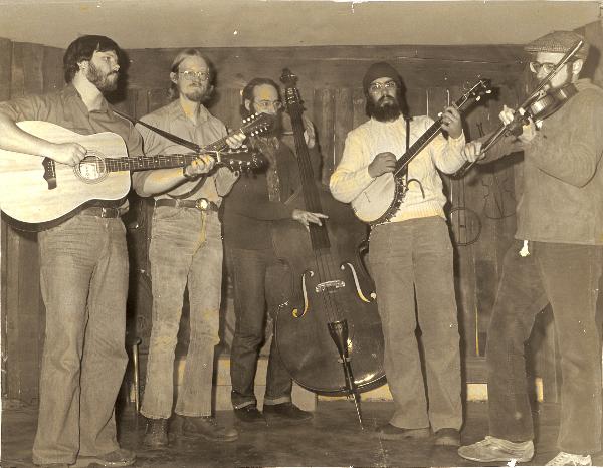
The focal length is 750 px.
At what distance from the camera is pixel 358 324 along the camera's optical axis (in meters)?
4.41

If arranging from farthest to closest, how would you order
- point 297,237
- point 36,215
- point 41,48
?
point 41,48 > point 297,237 > point 36,215

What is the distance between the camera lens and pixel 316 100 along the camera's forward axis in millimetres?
6012

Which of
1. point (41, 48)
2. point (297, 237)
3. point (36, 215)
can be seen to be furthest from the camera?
point (41, 48)

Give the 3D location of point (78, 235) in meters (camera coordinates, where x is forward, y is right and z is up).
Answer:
(3.75, -1.11, -0.01)

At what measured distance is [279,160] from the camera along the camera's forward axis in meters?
4.88

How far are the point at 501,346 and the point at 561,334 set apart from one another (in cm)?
32

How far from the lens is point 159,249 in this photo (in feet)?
14.1

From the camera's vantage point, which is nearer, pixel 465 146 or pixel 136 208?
pixel 465 146

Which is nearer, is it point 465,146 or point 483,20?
point 465,146

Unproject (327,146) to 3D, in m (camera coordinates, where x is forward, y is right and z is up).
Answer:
(5.99, 0.20, 0.70)

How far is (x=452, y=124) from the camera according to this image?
4098 millimetres

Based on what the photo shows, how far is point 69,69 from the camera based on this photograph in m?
3.98

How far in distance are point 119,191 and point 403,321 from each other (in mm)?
1719

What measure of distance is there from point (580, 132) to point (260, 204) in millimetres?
2039

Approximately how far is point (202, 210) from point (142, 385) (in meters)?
1.81

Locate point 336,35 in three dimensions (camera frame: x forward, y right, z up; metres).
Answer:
(5.56, 0.26, 1.47)

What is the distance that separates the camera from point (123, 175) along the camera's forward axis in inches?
154

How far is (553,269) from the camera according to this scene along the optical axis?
364cm

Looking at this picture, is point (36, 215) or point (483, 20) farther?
point (483, 20)

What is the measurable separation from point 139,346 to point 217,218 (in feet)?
5.11

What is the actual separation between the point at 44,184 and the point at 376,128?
75.5 inches

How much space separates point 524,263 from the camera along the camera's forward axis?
12.4 ft
